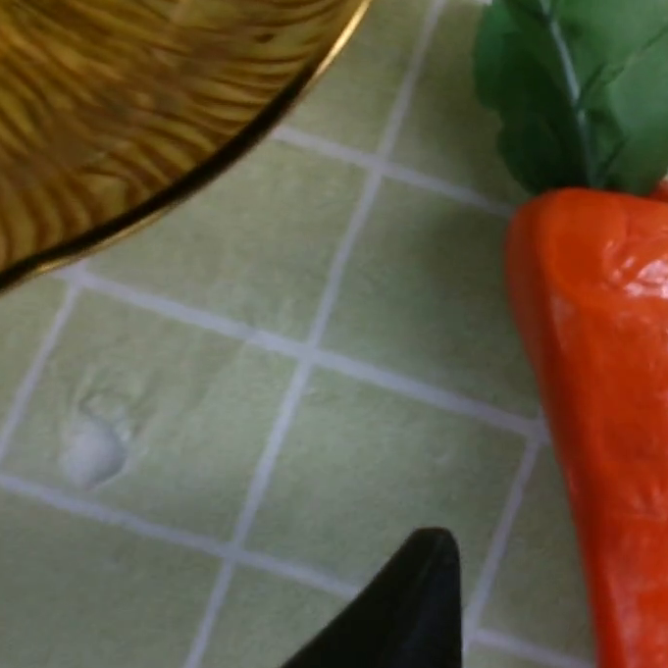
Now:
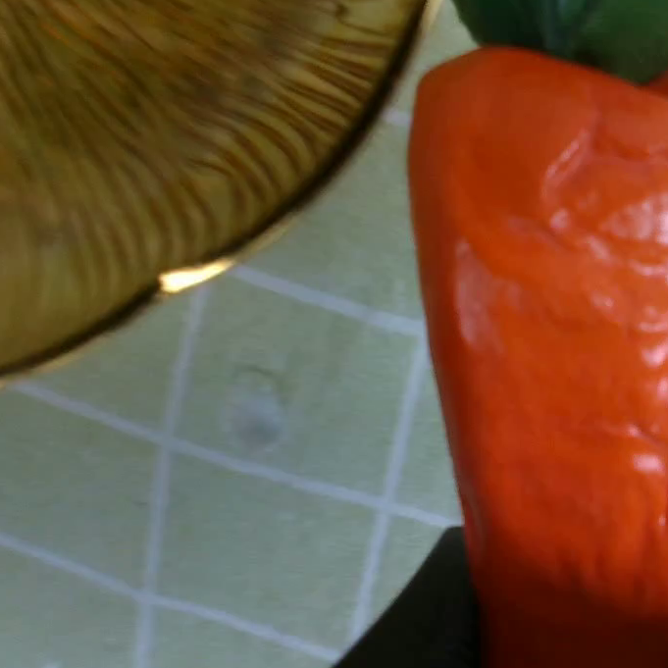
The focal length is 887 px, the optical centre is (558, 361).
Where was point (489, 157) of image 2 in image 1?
moved
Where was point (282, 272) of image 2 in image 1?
[156, 290]
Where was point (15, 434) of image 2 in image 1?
out of view
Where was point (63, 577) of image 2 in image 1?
out of view
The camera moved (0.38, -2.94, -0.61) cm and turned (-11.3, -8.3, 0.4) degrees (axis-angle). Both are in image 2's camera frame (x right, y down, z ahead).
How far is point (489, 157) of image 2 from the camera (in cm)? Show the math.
In image 1: it moved, so can't triangulate
Estimated depth ≈ 7.7 cm
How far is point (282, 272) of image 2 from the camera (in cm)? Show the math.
In image 1: (156, 290)
Lens distortion: small
With the camera's turn undone = (156, 290) rotated by (11.3, 8.3, -0.4) degrees = (291, 120)
Disparity in y = 120 − 272 = -152 px
Pixels from centre = 120 − 361 = -241 px
Depth = (focal length × move down − pixels from centre × move ahead) ÷ disparity = (887 × (-2.94) − (-241) × (-0.61)) ÷ (-152) = (-2607.78 − 147.01) ÷ (-152) = -2754.79 ÷ (-152) = 18.1 cm
